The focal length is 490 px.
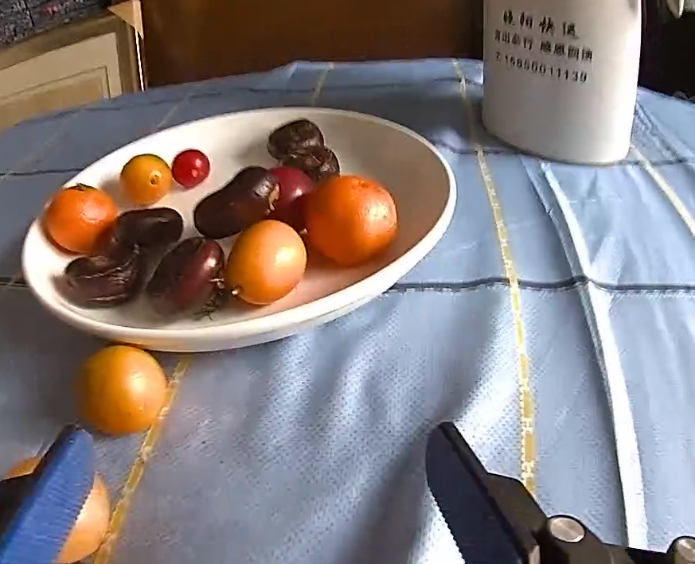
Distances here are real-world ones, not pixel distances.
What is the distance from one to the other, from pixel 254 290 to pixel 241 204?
40mm

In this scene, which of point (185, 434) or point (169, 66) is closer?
point (185, 434)

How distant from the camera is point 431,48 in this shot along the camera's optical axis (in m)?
1.05

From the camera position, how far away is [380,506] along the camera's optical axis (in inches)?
6.36

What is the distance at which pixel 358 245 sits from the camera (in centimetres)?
23.6

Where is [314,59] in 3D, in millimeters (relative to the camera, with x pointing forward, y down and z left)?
(1078, -528, 61)

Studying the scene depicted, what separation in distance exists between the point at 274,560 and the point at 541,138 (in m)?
0.35

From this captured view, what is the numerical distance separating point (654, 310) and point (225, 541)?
0.23 m

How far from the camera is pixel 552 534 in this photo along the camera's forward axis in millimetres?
69

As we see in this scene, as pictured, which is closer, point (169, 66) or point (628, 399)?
point (628, 399)

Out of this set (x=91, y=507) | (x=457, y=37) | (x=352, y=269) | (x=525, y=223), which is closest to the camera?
(x=91, y=507)

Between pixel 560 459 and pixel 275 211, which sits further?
pixel 275 211

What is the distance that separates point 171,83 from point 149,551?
3.906 feet

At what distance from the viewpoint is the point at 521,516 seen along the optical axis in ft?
0.24

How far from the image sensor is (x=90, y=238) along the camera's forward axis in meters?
0.26

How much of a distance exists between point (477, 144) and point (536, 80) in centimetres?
7.6

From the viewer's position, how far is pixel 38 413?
193mm

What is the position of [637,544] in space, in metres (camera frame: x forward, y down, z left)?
(0.138, 0.092, -0.112)

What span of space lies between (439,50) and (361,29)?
0.19 metres

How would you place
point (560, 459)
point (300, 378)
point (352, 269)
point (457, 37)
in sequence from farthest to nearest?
point (457, 37)
point (352, 269)
point (300, 378)
point (560, 459)

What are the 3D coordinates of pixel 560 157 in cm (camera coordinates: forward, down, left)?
(36.0, -9.9, -17.4)

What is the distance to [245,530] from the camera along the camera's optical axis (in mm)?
155

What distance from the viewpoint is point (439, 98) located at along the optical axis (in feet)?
1.53
